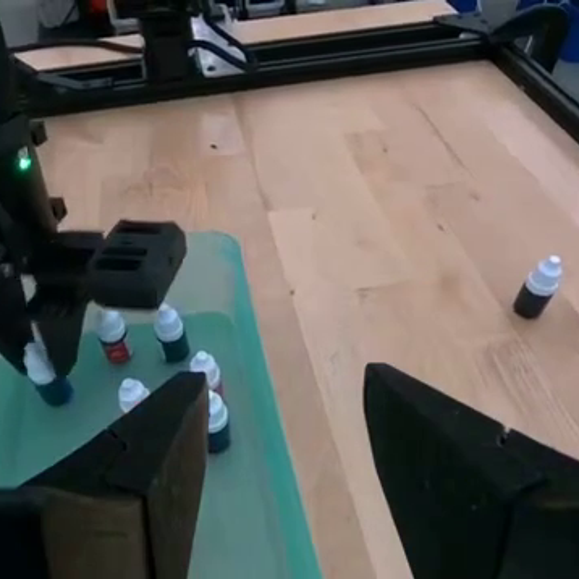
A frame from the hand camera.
If the photo is revealed on screen with a downward wipe, which of the white cap at <128, 385> or the bottle at <542, 283> shows up first? Return JSON.

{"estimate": "the bottle"}

From the camera's view, which side of the white cap at <128, 385> should I push, right or left, to slide it toward the bottle at <542, 283>? Return JSON.

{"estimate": "left"}

For an observer opposite the camera and looking at it, does the bottle at <542, 283> appear to the right of the white cap at <128, 385>? Return JSON.

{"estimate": "no"}

